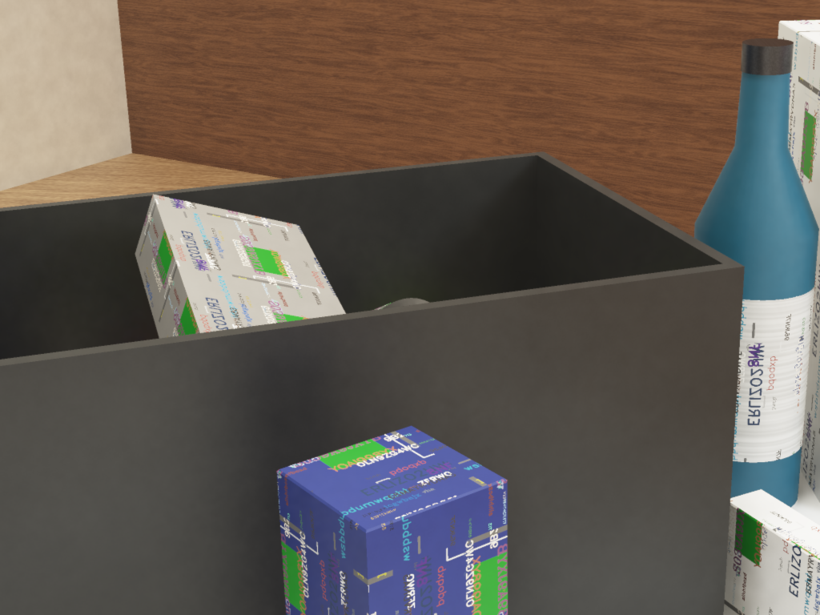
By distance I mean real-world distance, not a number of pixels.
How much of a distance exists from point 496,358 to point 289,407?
0.337 ft

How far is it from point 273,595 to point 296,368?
0.387 feet

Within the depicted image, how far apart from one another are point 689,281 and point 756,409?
21.7 cm

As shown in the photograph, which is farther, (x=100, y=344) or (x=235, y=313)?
(x=100, y=344)

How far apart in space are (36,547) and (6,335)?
252 millimetres

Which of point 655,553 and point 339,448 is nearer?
point 339,448

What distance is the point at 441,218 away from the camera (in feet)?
2.990

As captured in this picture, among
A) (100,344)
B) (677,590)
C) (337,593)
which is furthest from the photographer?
(100,344)

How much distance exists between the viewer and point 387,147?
172.77 inches

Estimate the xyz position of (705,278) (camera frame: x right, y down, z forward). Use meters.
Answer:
(0.147, -0.015, 0.688)

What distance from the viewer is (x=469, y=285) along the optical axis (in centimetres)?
93.4

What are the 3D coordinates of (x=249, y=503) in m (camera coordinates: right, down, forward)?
(-0.076, 0.092, 0.653)

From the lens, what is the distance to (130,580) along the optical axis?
64.7cm

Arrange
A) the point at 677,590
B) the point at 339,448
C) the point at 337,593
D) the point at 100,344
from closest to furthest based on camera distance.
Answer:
the point at 337,593, the point at 339,448, the point at 677,590, the point at 100,344

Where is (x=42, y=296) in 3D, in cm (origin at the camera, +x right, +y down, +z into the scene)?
(-22.5, -0.7, 84.8)

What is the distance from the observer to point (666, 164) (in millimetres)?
3834

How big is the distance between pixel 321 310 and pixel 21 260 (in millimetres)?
212

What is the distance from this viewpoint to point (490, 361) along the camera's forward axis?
0.667 m

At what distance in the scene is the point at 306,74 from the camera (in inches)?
176.90

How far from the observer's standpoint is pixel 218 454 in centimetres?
63.9

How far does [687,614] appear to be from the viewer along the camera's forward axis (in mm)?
755

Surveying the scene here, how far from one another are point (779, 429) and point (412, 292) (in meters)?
0.253
